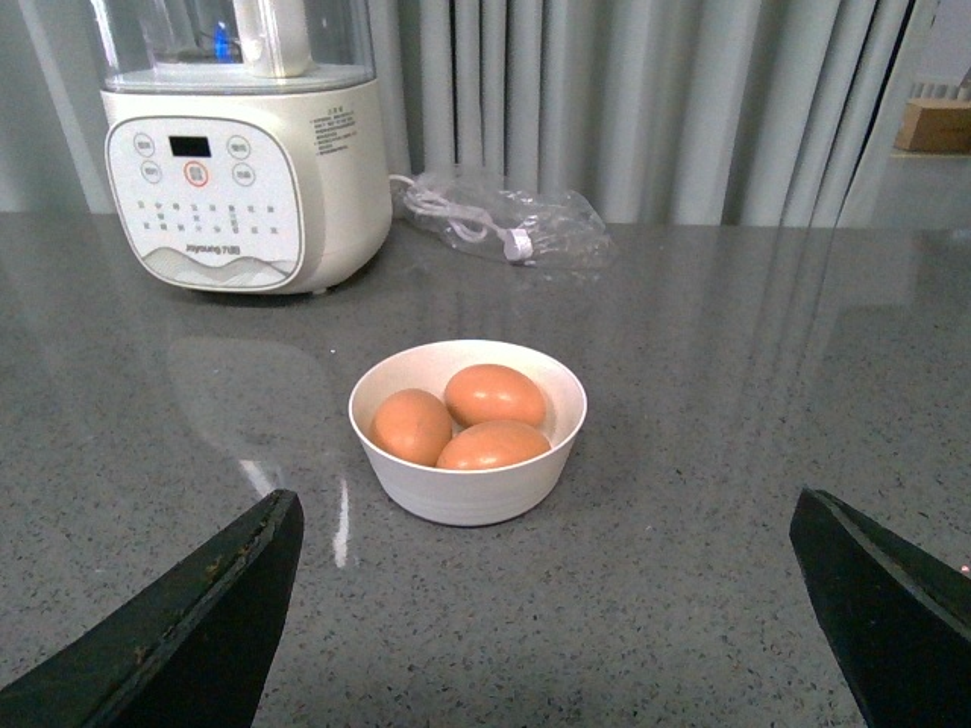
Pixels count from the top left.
Prompt: Left/right offset of the white bowl near (463,492) with respect to the end effector, in millimetres?
Response: Left by 18 millimeters

Prompt: Tell me the distance from the viewpoint to the white bowl near (463,492).
[1] 501 millimeters
[2] 263 millimeters
Response: 2

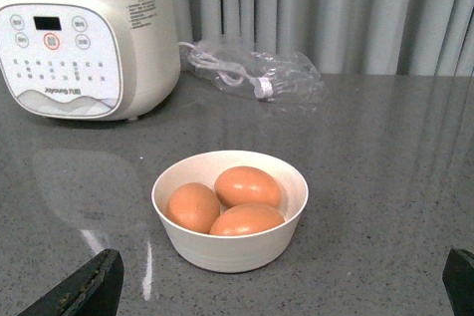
Prompt: Left/right offset of the round white bowl near (229,245) with respect to the end effector, in millimetres?
Response: Left by 18 millimeters

Prompt: Tell me the distance from the viewpoint to the round white bowl near (229,245).
[1] 131 millimeters
[2] 261 millimeters
Response: 2

